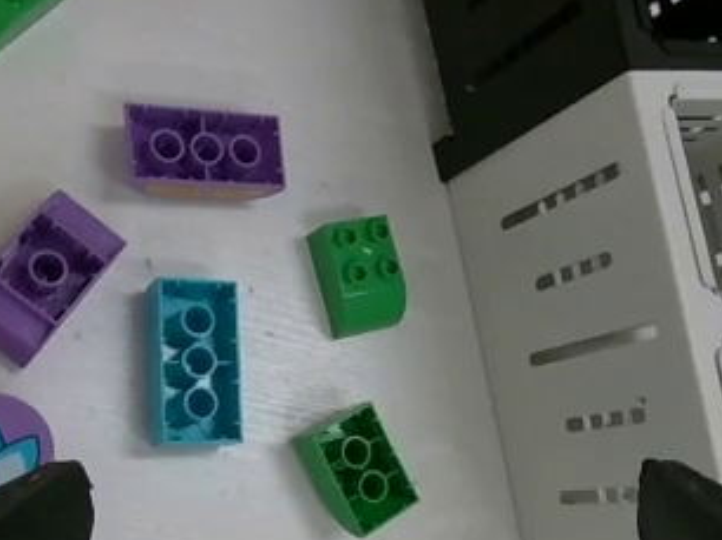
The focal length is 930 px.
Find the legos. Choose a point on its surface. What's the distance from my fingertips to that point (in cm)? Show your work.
Where the fingertips would meet: pixel (357, 481), depth ≈ 14.9 cm
Legos: pixel (204, 147), depth ≈ 37.1 cm
Forward = object depth − fingertip depth = 37.1 − 14.9 = 22.2 cm
Right of the fingertips ≈ -7.0 cm
Down from the fingertips ≈ -11.0 cm
Total distance = √(forward² + right² + down²) = √(22.2² + (-7.0)² + (-11.0)²) = 25.7 cm
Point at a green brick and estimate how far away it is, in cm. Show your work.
Pixel: (355, 470)
Edges: (329, 418), (381, 524)
Size in the image = √((381 − 329)² + (524 − 418)²) = 118 px
Actual size ≈ 4.9 cm
Depth = focal length × actual size ÷ size in the image = 930 × 4.9 ÷ 118 = 38.6 cm
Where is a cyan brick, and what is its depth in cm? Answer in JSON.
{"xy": [194, 361], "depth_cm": 35.9}
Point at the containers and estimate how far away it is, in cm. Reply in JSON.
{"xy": [576, 347], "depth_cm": 38.4}
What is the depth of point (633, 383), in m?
0.358
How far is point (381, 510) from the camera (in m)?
0.384
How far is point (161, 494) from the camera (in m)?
0.358
